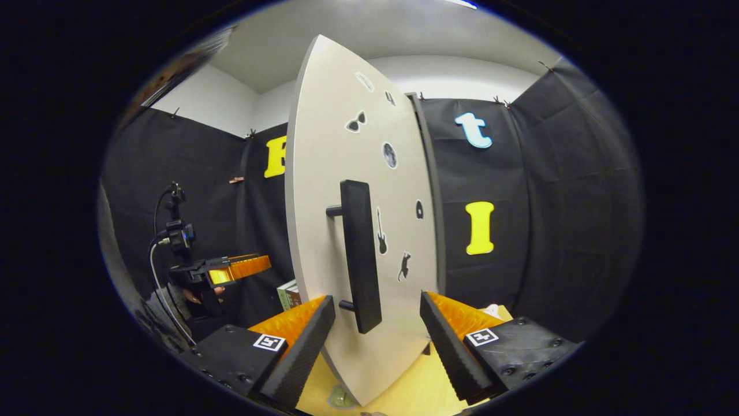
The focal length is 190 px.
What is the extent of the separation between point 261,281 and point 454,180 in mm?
1265

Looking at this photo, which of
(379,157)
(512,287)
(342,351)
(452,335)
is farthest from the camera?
(512,287)

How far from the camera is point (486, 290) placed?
0.784 metres

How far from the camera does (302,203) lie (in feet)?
0.454

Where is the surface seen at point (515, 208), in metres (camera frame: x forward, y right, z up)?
(0.759, 0.765, 0.025)

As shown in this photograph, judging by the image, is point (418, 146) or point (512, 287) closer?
point (418, 146)

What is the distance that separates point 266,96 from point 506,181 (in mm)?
1903

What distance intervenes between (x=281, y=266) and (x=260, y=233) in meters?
0.250

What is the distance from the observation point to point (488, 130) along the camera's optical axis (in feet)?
2.603

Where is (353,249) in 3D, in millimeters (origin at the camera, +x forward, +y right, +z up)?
(147, -14, -34)

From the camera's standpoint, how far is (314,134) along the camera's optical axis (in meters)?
0.153

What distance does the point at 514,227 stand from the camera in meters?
0.759

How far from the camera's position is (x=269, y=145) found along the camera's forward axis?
954 millimetres

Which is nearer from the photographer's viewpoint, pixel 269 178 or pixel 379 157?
pixel 379 157

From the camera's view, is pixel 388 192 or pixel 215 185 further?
pixel 215 185

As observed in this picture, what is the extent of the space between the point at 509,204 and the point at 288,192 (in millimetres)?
1012

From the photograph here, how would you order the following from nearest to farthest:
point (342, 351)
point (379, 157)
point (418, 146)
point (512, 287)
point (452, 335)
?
point (452, 335) < point (342, 351) < point (379, 157) < point (418, 146) < point (512, 287)

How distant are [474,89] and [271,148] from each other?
1.408 metres

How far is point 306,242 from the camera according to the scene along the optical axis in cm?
13.8

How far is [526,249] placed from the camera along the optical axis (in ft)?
2.407

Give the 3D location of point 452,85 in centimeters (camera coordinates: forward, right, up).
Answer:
(86.6, 54.8, 95.9)

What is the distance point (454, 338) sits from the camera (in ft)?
0.232

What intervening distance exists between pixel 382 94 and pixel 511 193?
0.873m
